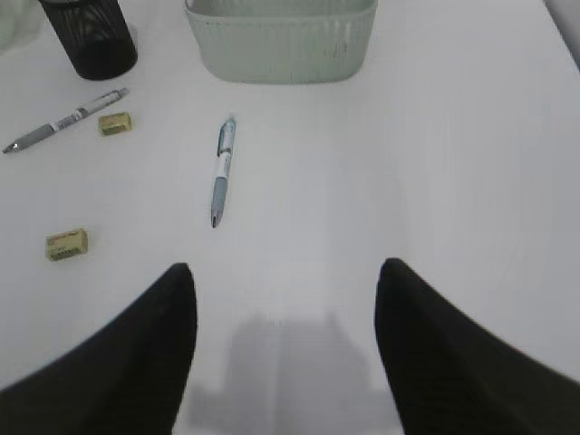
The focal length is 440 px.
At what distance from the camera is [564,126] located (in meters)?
0.45

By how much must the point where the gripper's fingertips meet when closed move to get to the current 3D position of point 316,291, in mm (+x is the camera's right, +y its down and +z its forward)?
(21, 47, 235)

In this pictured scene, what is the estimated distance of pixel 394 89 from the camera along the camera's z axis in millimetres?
498

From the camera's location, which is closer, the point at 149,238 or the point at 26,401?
the point at 26,401

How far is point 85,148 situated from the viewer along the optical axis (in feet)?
1.53

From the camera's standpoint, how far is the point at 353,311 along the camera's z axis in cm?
34.5

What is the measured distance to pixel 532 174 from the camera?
0.41 meters

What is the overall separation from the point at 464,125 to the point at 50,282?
0.41m

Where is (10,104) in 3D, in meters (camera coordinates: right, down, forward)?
(-0.324, -0.110, 0.516)

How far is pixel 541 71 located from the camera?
50.2cm

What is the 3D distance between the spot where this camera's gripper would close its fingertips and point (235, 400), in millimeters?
227

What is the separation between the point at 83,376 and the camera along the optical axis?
71 mm

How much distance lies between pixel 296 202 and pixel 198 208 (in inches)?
3.57

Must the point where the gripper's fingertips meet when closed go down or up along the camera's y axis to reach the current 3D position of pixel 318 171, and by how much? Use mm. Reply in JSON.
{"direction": "up", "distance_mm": 54}

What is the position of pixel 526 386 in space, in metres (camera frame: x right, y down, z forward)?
(0.035, 0.027, 0.066)

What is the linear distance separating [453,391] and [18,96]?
1.928 feet

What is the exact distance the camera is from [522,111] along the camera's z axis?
465mm

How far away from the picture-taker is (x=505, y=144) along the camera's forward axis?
17.28 inches

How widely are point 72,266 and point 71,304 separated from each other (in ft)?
0.11

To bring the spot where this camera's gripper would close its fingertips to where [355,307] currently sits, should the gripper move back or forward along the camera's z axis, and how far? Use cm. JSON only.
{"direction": "forward", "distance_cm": 22.6}

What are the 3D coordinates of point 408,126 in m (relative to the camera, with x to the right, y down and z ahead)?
(0.120, -0.077, 0.461)

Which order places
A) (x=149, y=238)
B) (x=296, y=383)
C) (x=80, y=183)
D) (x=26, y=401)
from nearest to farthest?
(x=26, y=401), (x=296, y=383), (x=149, y=238), (x=80, y=183)

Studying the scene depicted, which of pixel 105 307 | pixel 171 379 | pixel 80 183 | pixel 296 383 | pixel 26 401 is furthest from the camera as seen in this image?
pixel 80 183

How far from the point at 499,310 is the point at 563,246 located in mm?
84

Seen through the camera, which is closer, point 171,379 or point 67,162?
point 171,379

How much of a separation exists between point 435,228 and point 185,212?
0.22 meters

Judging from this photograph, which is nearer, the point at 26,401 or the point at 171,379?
the point at 26,401
